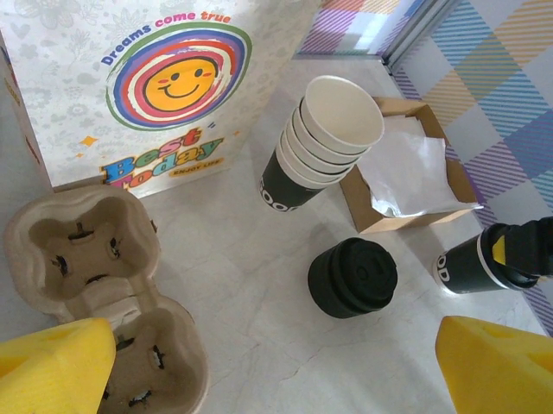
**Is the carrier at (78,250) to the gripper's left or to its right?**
left

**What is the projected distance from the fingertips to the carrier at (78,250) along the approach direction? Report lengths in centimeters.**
around 19.8 cm

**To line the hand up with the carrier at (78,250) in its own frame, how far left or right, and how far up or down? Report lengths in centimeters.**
18.1 cm to the left, 10.2 cm down

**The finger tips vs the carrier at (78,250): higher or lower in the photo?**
lower

